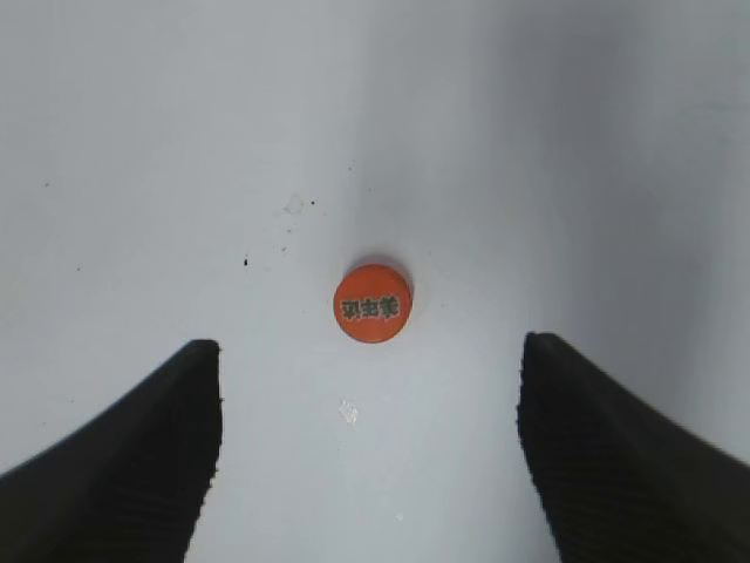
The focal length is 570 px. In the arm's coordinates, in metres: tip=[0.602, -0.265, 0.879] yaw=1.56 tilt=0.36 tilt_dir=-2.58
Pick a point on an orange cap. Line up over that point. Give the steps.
Orange cap: pixel (373, 296)
Spot straight below the gripper: (419, 294)
Gap right in the picture ≈ -0.016 m
Gap up in the picture ≈ 0.001 m
Picture right, in the arm's axes = (cos(yaw), sin(yaw)) = (cos(1.56), sin(1.56)) = (0.011, 1.000)
Picture up, in the arm's axes = (-sin(yaw), cos(yaw)) = (-1.000, 0.011)
Move = gap right · picture right + gap up · picture up = -0.016 · (0.011, 1.000) + 0.001 · (-1.000, 0.011) = (-0.001, -0.016) m
New position = tip + move = (0.602, -0.265) + (-0.001, -0.016) = (0.601, -0.281) m
Length of the move = √((-0.001)² + (-0.016)²) = 0.016 m
Lined up before the move (within 0.02 m)? 0.016 < 0.02, so yes
